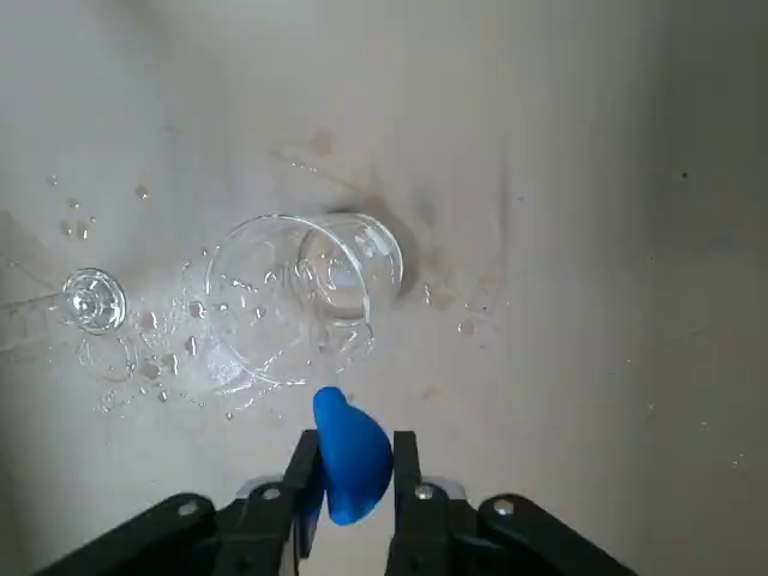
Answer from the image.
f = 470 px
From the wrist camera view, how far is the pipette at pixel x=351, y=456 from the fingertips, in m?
0.020 m.

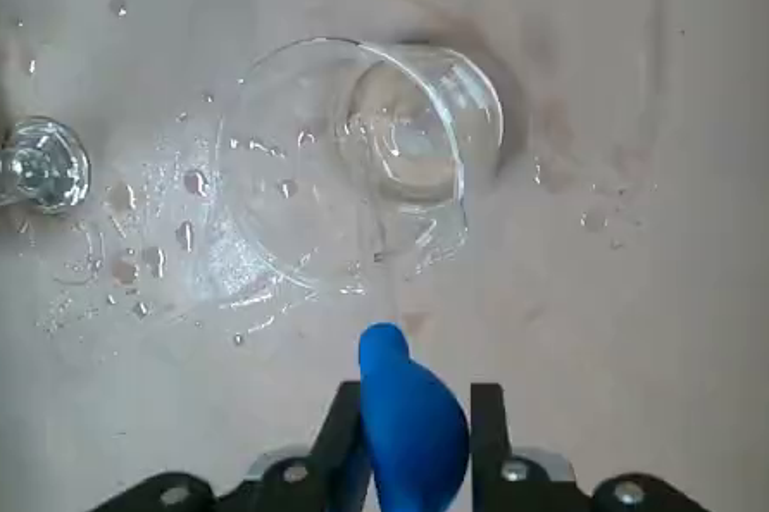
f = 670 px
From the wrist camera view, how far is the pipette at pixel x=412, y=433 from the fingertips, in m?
0.020 m.

